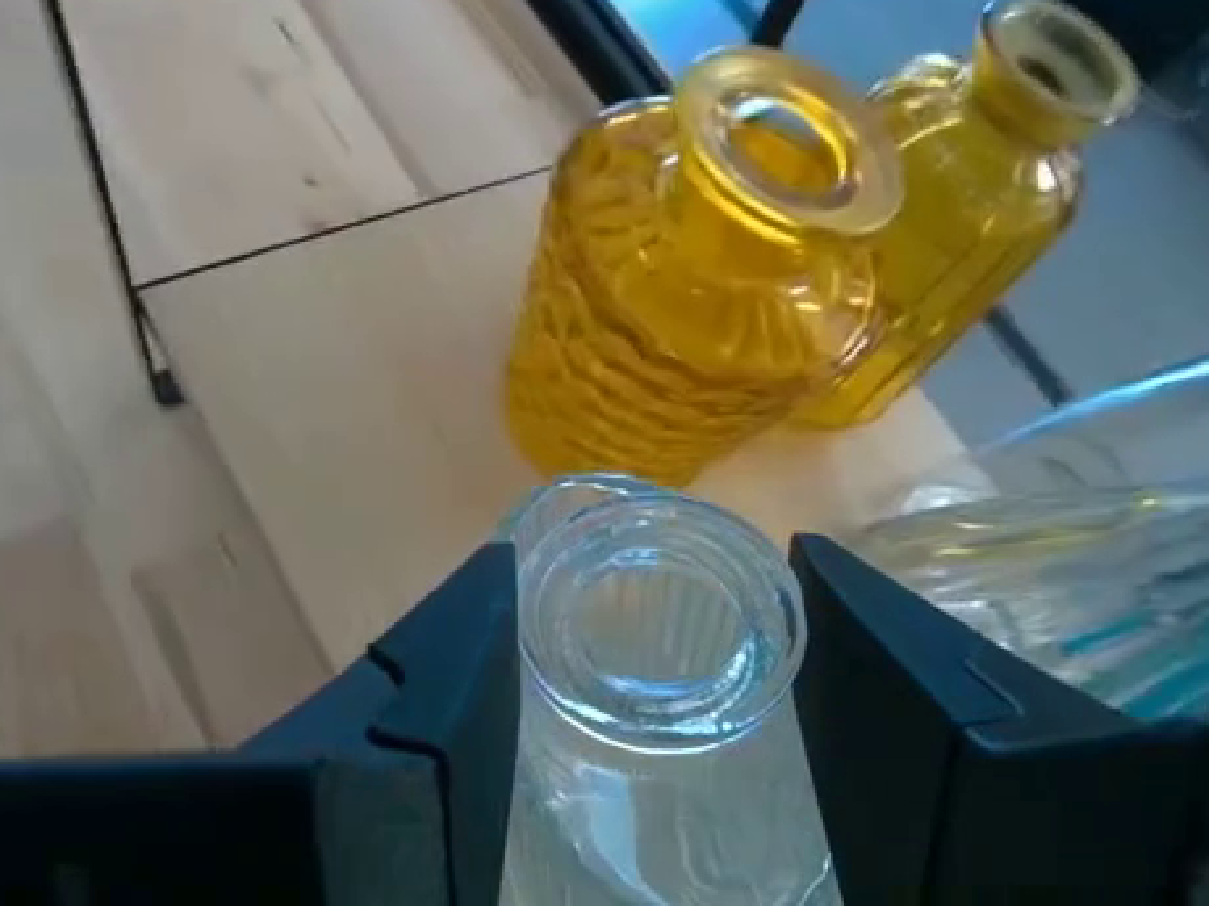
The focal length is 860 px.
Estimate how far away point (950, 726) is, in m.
0.06
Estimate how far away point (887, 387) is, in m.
0.23
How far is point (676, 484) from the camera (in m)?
0.22
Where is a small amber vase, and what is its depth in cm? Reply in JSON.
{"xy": [700, 316], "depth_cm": 16.2}
